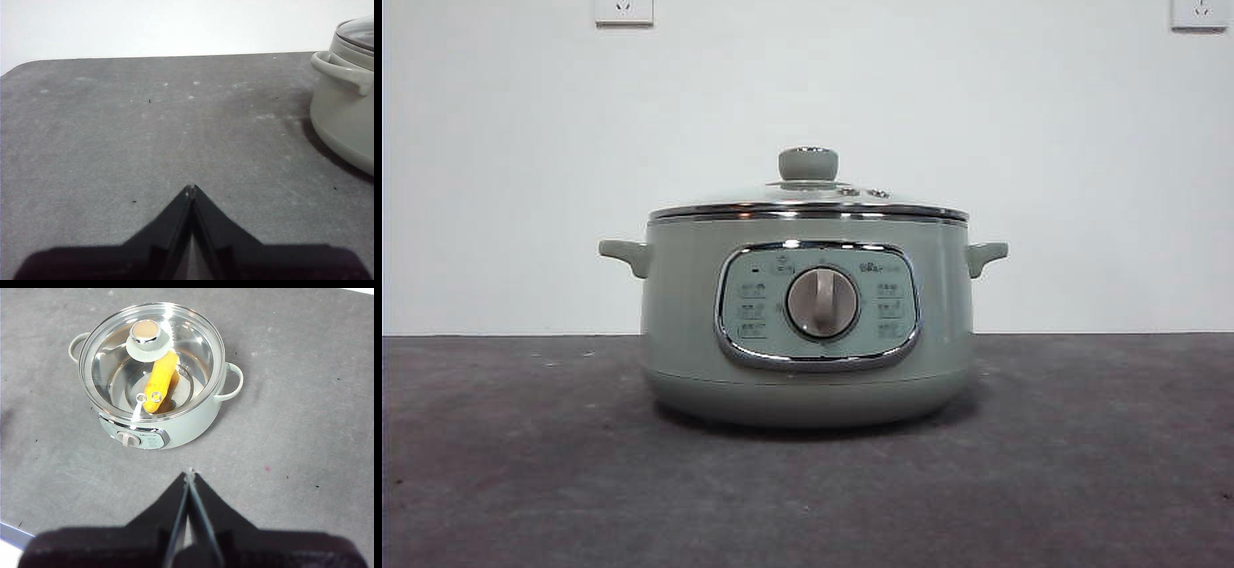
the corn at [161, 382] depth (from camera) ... 47.0 cm
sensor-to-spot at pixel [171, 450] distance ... 50.7 cm
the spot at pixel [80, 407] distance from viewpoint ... 55.3 cm
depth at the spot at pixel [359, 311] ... 63.8 cm
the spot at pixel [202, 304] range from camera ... 66.4 cm
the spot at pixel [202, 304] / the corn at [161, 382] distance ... 31.1 cm
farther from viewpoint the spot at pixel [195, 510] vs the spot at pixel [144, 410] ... the spot at pixel [144, 410]
